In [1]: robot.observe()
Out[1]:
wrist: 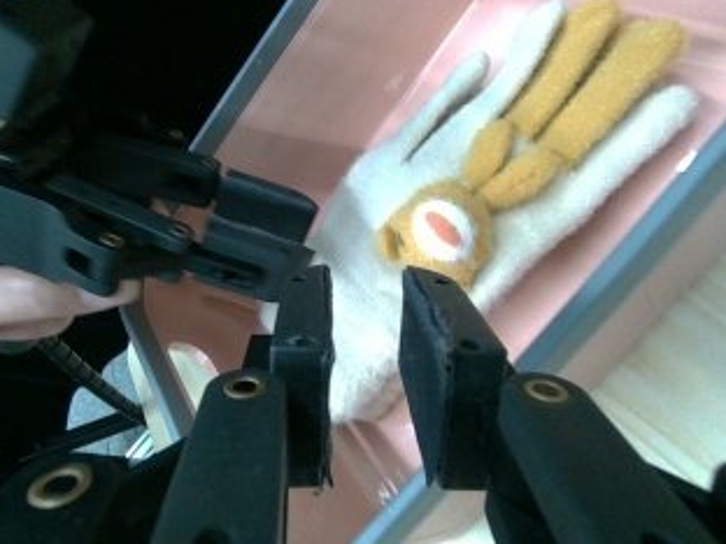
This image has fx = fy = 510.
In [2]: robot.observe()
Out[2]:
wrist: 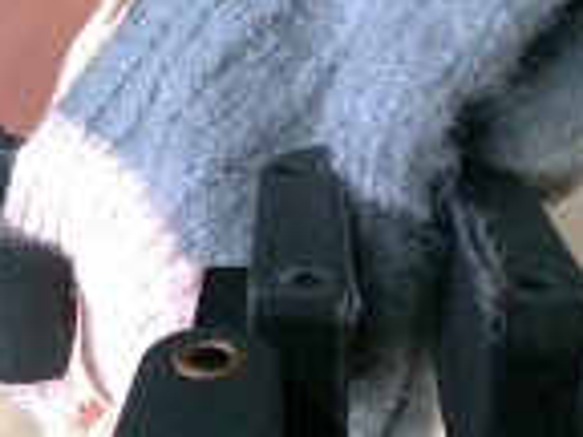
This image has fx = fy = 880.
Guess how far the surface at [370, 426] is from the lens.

About 9.5 centimetres.

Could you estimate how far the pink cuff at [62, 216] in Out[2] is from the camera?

About 14.1 centimetres.

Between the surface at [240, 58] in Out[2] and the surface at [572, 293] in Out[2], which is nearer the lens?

The surface at [572, 293] in Out[2].

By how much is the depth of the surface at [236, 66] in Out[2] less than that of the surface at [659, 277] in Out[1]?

3.5 centimetres.

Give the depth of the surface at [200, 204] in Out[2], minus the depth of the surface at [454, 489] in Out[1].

3.6 centimetres.

